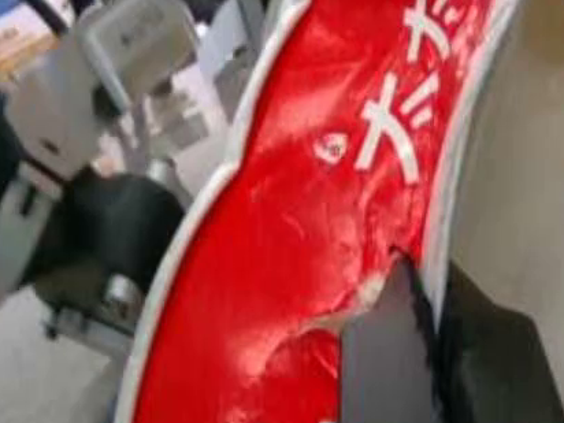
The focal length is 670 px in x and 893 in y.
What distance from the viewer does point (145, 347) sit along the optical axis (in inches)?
6.30

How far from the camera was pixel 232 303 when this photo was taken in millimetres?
156

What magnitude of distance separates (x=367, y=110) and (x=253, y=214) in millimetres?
33

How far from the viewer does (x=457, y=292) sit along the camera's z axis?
4.77 inches

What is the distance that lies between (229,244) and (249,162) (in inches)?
0.71

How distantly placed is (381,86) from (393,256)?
37 millimetres

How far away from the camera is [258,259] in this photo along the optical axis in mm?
159

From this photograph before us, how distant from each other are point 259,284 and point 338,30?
57 mm

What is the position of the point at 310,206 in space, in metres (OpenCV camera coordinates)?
(0.007, -0.001, 0.159)

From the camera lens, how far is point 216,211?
0.554 ft

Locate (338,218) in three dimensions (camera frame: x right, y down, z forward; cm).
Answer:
(1.3, 0.1, 15.4)

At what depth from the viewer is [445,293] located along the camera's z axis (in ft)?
0.399

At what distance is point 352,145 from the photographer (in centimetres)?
16.1

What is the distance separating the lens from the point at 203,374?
15.2 centimetres

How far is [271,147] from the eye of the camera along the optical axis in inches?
6.74

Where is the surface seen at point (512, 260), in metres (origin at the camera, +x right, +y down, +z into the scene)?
(0.059, 0.009, 0.165)
